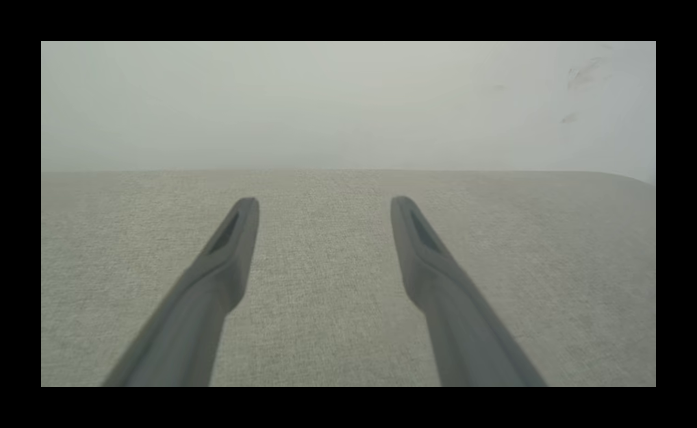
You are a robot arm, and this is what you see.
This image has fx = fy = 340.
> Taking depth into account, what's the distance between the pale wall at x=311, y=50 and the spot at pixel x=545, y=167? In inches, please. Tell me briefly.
The distance is about 22.5in.
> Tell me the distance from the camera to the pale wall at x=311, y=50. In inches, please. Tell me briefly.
I'd estimate 18.6in.
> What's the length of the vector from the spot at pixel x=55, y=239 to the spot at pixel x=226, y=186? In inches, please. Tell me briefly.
About 5.6in apart.
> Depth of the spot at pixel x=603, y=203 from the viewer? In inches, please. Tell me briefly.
The depth is 16.4in.
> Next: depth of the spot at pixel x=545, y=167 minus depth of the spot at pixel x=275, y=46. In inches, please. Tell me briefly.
Looks like 11.2in.
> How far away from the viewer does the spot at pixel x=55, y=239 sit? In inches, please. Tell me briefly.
Around 9.3in.
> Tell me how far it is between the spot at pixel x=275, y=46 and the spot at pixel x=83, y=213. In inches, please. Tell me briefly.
I get 12.8in.
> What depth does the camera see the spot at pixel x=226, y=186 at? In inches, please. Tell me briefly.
13.0in, roughly.
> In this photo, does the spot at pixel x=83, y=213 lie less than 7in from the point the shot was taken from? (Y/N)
N
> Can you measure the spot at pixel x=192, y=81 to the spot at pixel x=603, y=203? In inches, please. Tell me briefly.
That's roughly 22.2in.
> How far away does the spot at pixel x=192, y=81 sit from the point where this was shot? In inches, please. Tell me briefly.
17.9in or so.
